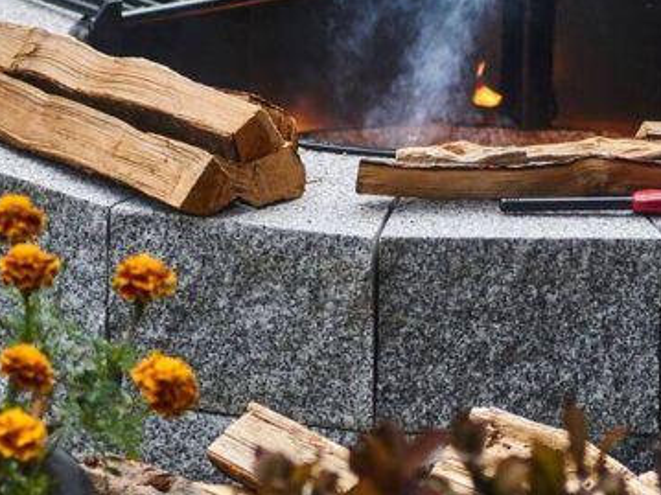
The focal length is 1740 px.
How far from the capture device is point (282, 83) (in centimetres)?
406

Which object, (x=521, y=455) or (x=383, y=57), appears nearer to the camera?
(x=521, y=455)

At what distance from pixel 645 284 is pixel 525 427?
0.39 m

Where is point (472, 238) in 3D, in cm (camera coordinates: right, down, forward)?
(22, -1, 272)

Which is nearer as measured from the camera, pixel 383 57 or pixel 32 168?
pixel 32 168

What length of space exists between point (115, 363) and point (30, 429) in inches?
12.9

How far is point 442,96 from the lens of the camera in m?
4.25

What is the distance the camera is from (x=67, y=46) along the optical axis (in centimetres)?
315

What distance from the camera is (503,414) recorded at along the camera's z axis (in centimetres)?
252

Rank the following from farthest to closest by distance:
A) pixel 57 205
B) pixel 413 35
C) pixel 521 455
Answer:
pixel 413 35, pixel 57 205, pixel 521 455

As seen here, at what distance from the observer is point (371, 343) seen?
9.16ft

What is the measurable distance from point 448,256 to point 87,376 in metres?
0.76

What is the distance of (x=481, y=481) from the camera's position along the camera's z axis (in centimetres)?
154

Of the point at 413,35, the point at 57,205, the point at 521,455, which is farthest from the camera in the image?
the point at 413,35

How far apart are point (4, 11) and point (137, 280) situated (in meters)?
1.91

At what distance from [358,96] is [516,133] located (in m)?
0.40

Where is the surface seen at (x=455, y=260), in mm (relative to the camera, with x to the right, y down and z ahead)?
(196, 20, 2731)

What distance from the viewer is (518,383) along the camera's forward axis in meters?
2.80

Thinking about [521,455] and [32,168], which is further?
[32,168]

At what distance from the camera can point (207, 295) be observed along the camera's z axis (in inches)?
112

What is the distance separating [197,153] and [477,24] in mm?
1503

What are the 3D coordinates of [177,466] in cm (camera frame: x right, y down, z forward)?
(-26, 37, 300)

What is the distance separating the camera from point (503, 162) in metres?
2.89
